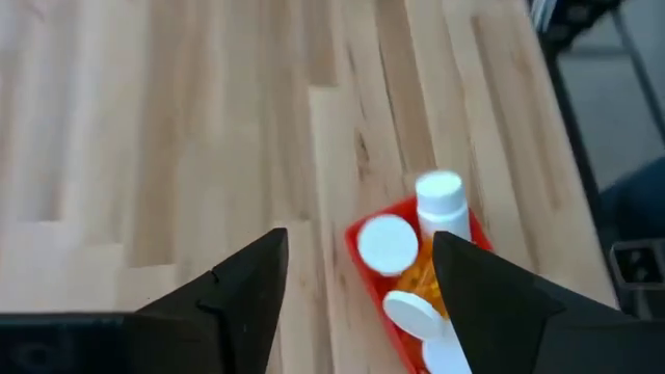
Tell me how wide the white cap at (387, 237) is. The width of the white cap at (387, 237) is 0.047 metres.
